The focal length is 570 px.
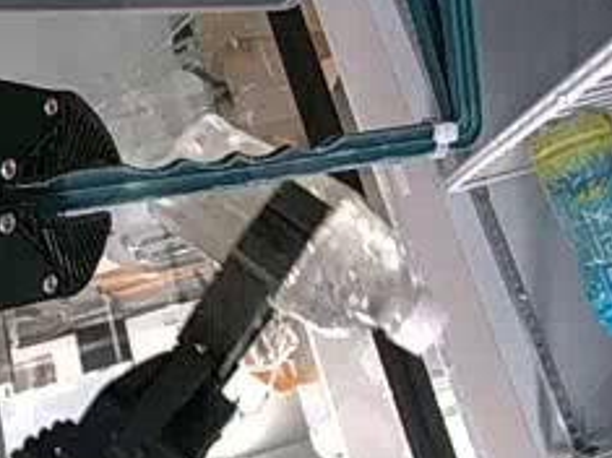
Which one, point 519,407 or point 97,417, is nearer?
point 97,417

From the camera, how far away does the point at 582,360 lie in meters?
0.58

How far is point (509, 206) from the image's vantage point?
1.999 ft

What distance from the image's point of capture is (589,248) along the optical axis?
42.1 cm

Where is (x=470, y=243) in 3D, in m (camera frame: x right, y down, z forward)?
(0.173, 0.014, 0.600)

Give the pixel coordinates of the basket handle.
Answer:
[332, 160]

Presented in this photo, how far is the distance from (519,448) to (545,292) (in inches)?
6.21

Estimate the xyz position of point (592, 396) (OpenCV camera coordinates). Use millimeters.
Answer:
(284, 166, 573)

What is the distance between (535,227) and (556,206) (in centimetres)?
16.9

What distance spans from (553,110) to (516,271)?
24.6 centimetres

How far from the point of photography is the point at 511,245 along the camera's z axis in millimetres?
601

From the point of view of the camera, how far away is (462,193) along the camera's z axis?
604 mm

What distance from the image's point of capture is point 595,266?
420mm

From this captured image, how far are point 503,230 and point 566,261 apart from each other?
0.237ft

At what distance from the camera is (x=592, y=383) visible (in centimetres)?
57.5

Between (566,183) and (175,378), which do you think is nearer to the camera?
(175,378)

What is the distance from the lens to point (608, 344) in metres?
0.58
